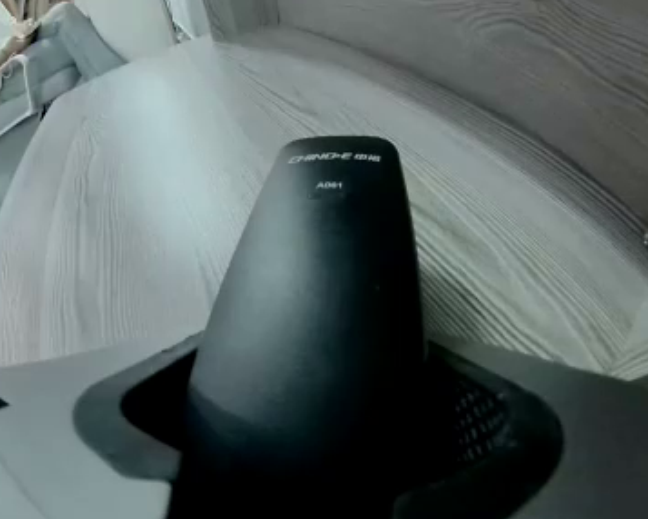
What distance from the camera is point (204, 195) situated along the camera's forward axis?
0.164m

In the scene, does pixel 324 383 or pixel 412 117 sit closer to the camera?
pixel 324 383

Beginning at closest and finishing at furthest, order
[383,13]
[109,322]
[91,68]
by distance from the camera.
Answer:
[109,322] < [383,13] < [91,68]

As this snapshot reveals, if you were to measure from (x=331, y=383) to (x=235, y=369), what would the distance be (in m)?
0.033

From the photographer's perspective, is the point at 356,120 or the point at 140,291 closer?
the point at 140,291

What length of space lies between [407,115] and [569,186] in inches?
5.20

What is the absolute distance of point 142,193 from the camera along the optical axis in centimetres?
16.9

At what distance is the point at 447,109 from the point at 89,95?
0.497m

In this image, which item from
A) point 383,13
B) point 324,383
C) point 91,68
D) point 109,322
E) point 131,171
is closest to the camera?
point 324,383

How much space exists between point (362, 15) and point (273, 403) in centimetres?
36.6

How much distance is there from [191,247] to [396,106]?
0.631 ft

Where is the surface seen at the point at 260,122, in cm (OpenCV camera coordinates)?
(-5.3, -11.1, 20.3)

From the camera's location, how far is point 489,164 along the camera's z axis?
0.530 feet

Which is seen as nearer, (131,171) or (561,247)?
(561,247)

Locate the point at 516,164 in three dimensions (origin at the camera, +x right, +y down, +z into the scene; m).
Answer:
(0.134, -0.060, 0.160)

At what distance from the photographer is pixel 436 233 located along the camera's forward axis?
0.458ft

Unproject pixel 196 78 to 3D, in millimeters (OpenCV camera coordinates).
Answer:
(-158, -214, 268)

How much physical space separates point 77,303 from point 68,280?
0.022 metres

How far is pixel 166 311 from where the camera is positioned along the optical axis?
0.126 meters

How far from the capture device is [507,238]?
0.134 m

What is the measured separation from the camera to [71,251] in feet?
0.478

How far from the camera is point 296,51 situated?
0.287m

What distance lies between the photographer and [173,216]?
0.157 meters
